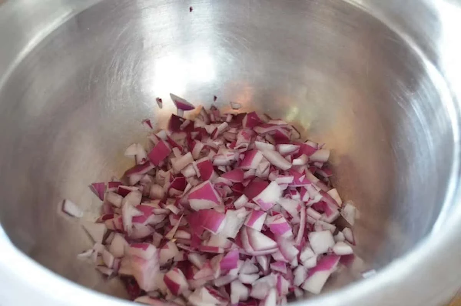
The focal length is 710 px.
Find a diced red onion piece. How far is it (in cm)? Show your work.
Position in the image: (320, 273)
Opposite edges: (307, 290), (334, 255)
Apparent size = √((334 − 307)² + (290 − 255)²) = 44 px
Actual size ≈ 1.8 cm
Depth = focal length × actual size / apparent size = 710 × 1.8 / 44 = 29.0 cm
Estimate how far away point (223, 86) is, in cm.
35.7
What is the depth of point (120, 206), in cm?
31.7
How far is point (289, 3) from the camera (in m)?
0.328
